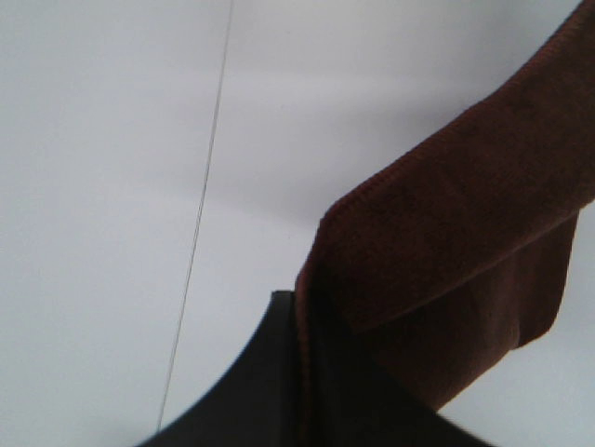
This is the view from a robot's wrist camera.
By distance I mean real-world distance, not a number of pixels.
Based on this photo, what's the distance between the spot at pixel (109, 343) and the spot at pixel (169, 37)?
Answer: ~402 millimetres
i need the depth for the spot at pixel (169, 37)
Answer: ~598 millimetres
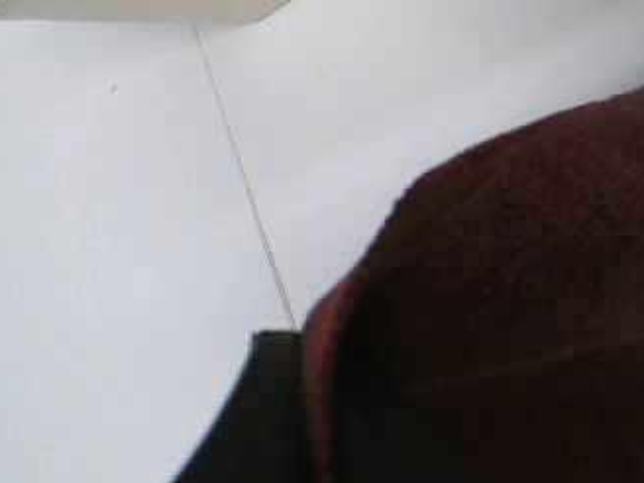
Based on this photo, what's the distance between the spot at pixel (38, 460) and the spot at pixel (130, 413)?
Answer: ~134 millimetres
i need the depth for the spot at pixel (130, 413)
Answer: ~710 millimetres
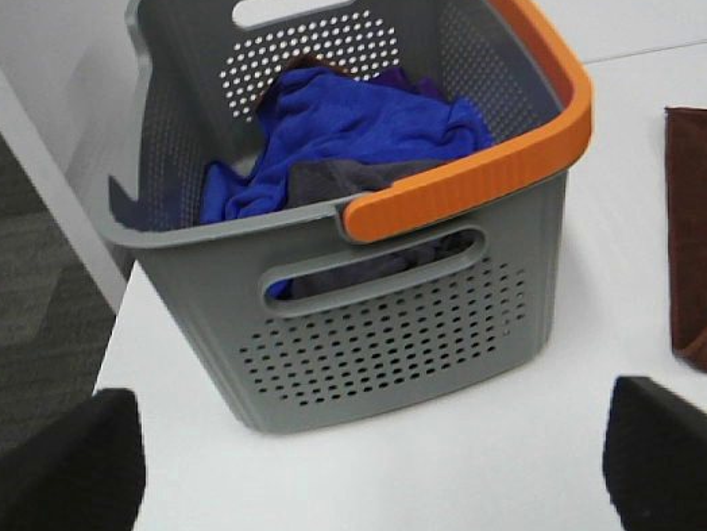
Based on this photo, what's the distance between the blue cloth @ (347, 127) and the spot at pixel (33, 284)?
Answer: ~1415 millimetres
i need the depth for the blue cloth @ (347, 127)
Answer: ~608 millimetres
